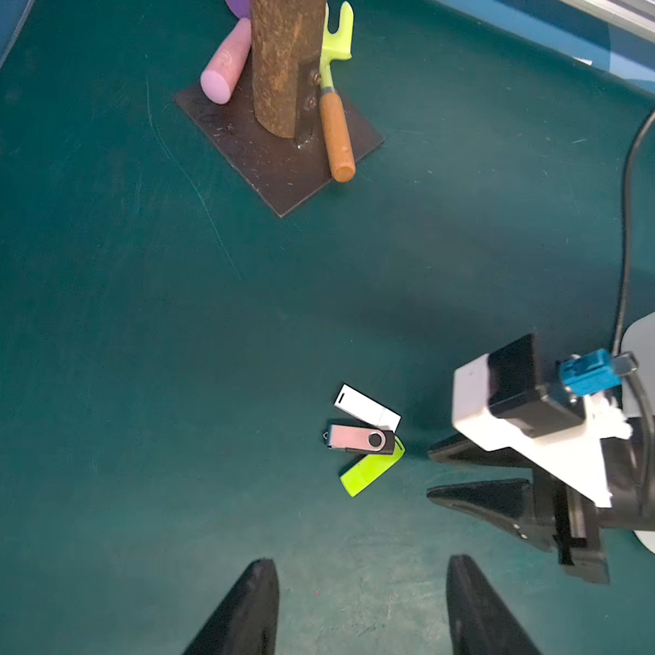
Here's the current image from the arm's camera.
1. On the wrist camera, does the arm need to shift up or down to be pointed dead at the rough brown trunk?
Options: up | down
up
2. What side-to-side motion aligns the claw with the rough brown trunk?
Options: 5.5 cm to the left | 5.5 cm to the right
5.5 cm to the left
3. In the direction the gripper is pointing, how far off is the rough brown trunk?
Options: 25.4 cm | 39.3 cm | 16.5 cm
25.4 cm
